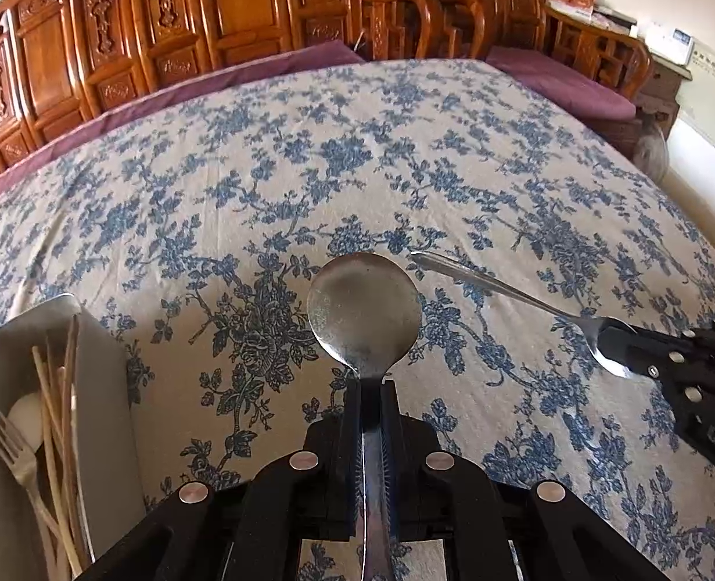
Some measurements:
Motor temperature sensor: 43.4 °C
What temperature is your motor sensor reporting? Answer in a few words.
43.4 °C
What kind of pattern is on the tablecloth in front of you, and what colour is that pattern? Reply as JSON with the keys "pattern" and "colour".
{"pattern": "floral", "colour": "blue"}
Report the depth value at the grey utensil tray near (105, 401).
14.9 cm
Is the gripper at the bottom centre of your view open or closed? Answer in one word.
Closed
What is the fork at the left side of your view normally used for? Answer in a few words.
Picking up and eating food
